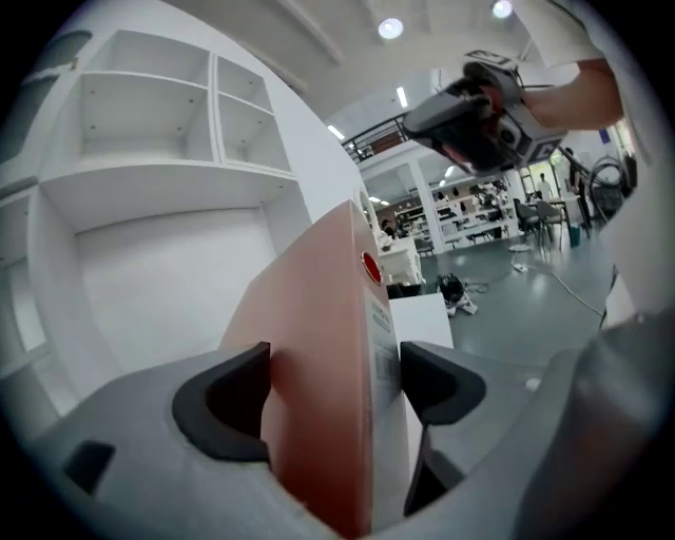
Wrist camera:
| range to the folder located at 321,348 | 0.09 metres |
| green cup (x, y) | can't see any green cup |
